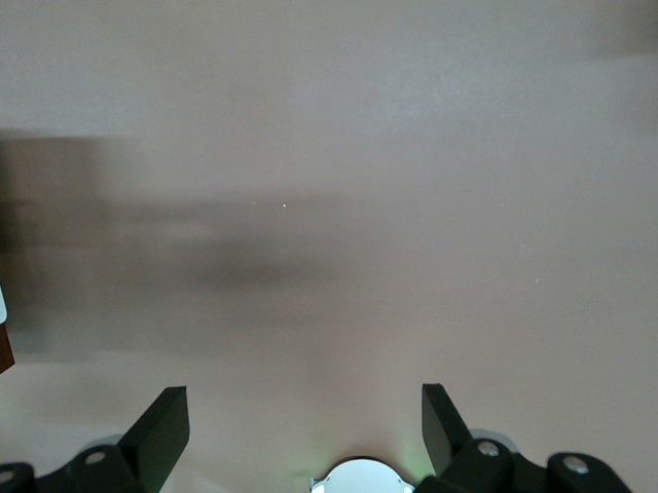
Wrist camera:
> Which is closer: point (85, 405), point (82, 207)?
point (82, 207)
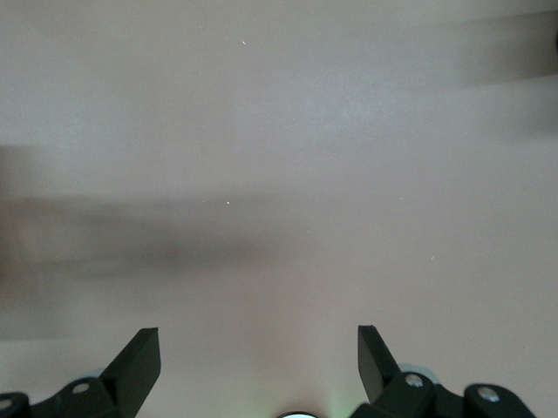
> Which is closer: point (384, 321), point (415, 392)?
point (415, 392)
